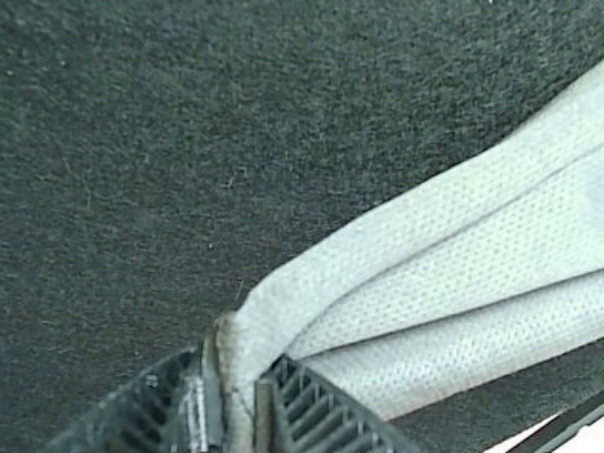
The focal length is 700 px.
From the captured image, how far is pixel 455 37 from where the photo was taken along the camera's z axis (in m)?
0.16

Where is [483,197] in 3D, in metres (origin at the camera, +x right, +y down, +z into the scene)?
(0.037, -0.006, 0.144)

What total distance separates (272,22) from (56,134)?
5.4cm

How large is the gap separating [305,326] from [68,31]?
7.9 cm

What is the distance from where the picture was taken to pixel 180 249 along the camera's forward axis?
0.555 ft

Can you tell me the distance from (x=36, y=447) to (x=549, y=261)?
0.455 feet

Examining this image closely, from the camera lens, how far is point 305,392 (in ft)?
0.38

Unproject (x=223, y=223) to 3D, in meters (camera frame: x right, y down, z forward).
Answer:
(-0.019, -0.001, 0.168)

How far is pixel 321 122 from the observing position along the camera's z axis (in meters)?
0.16

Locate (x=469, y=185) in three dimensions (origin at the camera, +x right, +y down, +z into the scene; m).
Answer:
(0.034, -0.008, 0.143)

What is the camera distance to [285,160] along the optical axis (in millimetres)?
164

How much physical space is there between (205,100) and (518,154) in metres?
0.07

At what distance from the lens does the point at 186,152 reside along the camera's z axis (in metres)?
0.16

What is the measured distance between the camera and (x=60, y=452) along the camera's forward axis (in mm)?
91

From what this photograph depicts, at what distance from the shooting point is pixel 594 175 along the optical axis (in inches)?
5.96

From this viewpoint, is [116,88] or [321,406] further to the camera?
[116,88]

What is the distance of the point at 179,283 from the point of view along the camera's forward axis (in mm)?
173

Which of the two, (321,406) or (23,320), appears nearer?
(321,406)

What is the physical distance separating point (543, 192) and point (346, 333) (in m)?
0.05

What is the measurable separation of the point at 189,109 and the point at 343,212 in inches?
1.75

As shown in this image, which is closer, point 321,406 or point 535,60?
point 321,406
